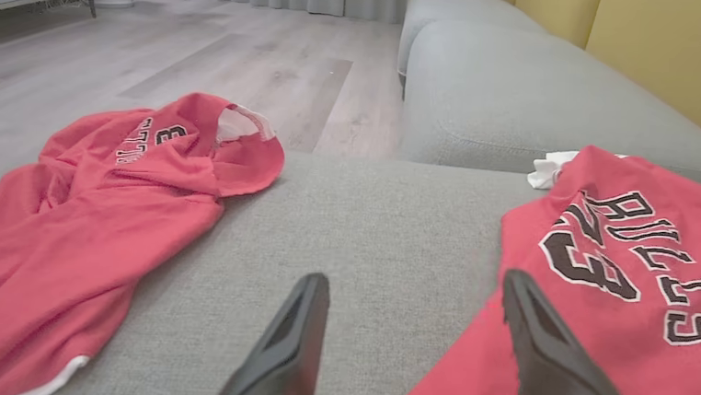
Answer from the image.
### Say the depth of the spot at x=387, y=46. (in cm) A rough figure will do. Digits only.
286

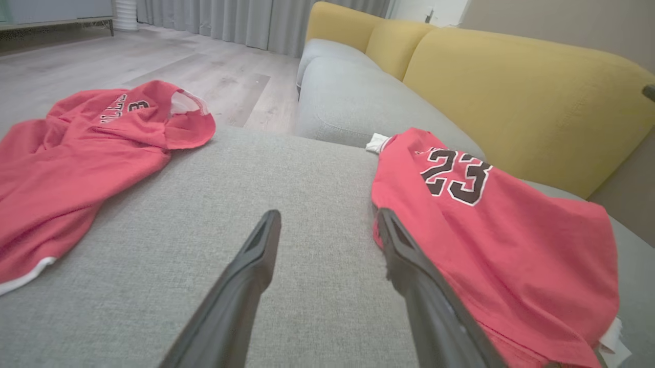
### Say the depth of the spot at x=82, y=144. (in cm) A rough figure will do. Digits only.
24

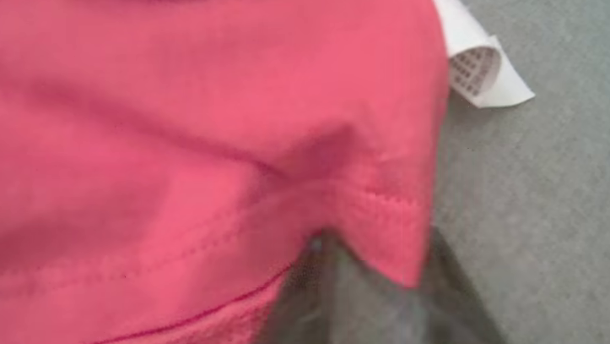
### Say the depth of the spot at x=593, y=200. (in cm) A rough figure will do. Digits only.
12

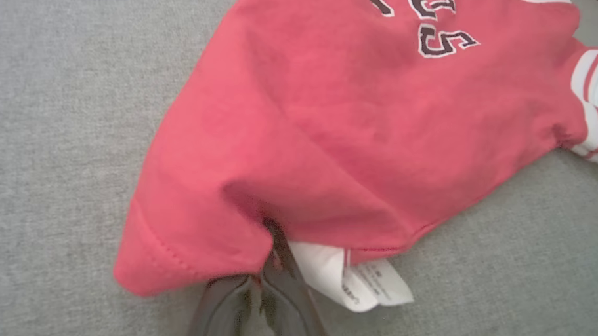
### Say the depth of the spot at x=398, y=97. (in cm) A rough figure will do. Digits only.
16

